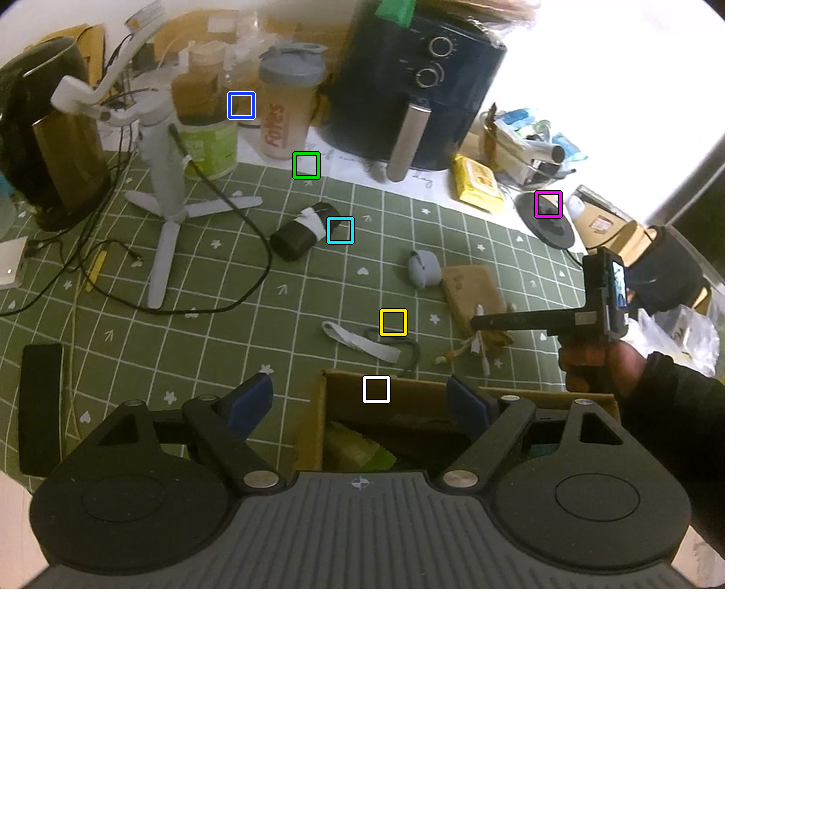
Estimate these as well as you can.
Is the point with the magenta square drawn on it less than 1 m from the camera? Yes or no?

yes

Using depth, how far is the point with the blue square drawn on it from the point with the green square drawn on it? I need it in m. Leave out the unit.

0.182

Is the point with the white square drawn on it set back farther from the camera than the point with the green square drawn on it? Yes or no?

no

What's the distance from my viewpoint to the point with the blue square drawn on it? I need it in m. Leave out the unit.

0.508

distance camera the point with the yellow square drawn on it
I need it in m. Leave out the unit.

0.412

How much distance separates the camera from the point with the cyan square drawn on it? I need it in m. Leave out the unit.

0.464

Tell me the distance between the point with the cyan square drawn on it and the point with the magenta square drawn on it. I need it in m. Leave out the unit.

0.490

